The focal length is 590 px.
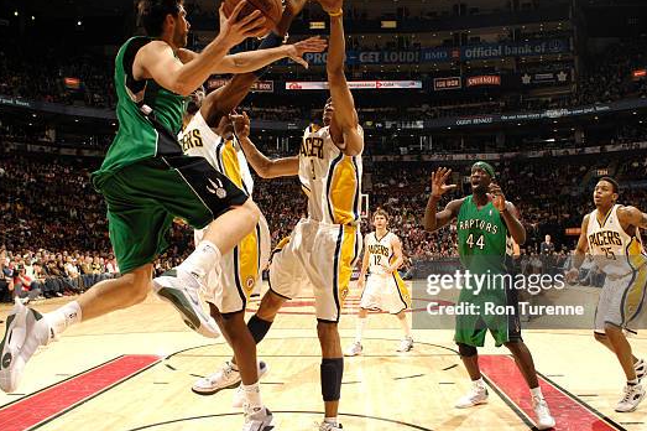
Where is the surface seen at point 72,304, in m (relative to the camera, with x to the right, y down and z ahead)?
(-1.35, 0.48, 3.23)

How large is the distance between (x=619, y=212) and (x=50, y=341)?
5.15 meters

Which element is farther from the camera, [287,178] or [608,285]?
[287,178]

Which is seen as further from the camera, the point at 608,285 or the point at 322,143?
the point at 608,285

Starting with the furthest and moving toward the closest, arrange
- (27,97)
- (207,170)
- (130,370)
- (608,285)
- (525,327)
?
(27,97)
(525,327)
(130,370)
(608,285)
(207,170)

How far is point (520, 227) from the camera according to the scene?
5.06 m

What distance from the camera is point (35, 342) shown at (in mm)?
3057

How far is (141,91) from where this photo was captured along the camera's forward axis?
3.12 m

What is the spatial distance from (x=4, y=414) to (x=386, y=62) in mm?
36006

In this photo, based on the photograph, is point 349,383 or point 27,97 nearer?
point 349,383

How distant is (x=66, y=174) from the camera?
32307 mm

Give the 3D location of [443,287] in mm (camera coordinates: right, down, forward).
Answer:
(3765, 2269, 18392)

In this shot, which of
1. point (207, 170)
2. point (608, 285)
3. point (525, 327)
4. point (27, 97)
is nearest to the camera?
point (207, 170)

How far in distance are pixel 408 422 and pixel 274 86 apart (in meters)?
34.8

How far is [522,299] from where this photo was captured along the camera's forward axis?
13628 millimetres

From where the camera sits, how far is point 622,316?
17.6 ft

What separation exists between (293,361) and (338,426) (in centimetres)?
378

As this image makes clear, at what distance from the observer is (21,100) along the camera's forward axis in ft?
97.6

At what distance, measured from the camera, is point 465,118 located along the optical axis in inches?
1441

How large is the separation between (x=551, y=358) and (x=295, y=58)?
239 inches

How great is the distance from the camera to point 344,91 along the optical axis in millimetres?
3949

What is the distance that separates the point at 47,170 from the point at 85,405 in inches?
1155

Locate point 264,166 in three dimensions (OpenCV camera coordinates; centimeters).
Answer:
(-50, -42, 503)
